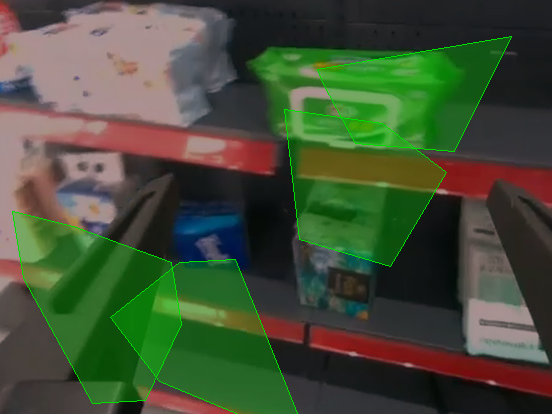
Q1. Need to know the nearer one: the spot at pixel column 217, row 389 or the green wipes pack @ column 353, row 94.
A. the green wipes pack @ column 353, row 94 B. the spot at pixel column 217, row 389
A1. A

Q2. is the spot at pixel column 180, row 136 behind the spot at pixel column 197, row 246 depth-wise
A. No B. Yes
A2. A

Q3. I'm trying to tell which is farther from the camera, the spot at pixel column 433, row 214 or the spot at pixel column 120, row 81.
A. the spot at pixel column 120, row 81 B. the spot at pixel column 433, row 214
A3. B

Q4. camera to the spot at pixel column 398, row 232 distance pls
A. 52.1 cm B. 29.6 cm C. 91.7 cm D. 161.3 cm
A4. C

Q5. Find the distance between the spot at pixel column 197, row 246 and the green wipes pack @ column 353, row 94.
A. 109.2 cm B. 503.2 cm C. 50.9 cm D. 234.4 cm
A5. C

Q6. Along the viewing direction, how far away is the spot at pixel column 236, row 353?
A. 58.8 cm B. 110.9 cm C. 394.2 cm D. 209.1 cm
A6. B

